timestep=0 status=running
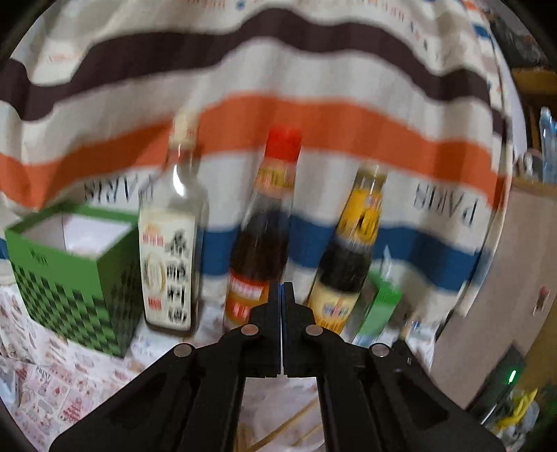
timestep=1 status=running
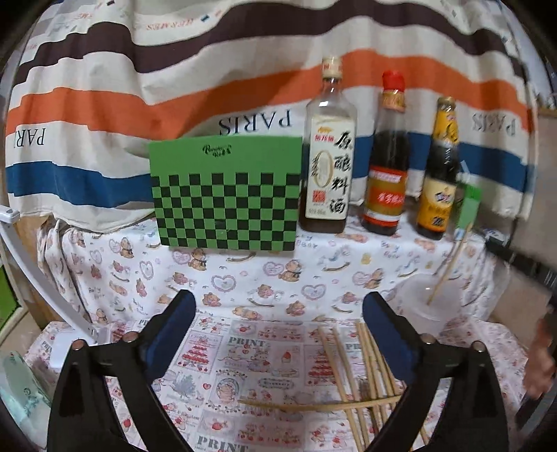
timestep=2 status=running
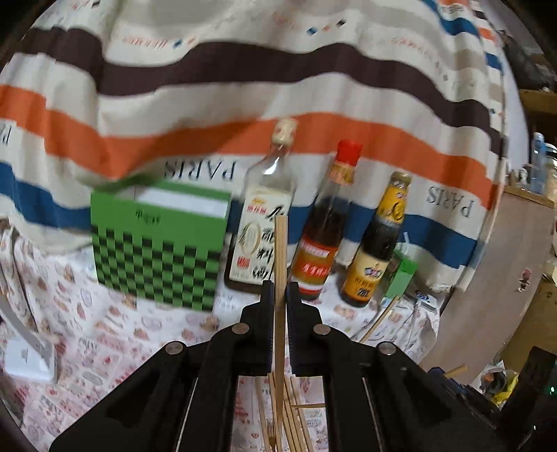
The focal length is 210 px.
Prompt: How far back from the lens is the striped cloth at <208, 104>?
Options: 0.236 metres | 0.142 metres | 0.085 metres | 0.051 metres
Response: 0.236 metres

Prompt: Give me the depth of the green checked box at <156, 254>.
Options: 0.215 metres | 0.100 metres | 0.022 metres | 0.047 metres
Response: 0.215 metres

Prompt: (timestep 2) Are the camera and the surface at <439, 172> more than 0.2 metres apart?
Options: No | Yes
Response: Yes

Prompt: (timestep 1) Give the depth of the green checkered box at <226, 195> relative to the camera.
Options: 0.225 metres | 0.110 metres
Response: 0.225 metres

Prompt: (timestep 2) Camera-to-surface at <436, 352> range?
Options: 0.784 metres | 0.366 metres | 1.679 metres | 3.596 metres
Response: 0.366 metres

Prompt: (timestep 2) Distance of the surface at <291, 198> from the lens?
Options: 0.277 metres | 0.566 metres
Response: 0.277 metres

